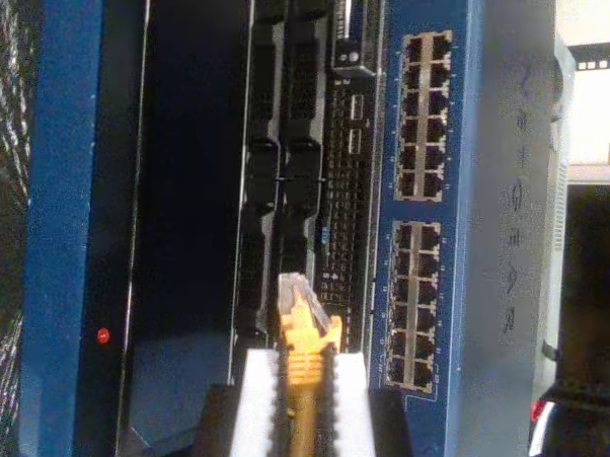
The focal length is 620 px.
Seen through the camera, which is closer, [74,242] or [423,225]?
[423,225]

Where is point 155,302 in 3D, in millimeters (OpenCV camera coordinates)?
(-111, 55, 460)

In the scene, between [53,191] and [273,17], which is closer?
[273,17]

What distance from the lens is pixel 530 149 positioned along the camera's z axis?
433 millimetres

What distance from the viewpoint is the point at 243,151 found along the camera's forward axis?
1.190ft

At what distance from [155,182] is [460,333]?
0.24 meters

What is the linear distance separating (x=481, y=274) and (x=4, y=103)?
278 millimetres

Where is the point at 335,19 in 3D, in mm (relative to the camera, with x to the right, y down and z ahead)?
(16, -109, 324)

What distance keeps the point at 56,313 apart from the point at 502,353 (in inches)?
11.33

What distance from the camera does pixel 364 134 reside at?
326mm

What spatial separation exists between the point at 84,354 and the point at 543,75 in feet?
1.24

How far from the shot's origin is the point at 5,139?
0.34 m

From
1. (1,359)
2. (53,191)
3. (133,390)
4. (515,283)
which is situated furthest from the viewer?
(133,390)

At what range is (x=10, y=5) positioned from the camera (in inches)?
12.99

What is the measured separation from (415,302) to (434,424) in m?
0.06

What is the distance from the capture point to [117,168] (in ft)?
1.37

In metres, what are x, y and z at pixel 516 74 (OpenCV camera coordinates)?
(0.132, -0.096, 0.387)

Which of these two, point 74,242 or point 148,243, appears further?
point 148,243

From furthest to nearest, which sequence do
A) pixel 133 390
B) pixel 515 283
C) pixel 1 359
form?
pixel 133 390 → pixel 515 283 → pixel 1 359

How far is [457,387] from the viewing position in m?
0.32

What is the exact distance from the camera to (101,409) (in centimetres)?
42.9

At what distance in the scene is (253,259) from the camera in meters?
0.35

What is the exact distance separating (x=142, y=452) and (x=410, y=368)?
24.6cm
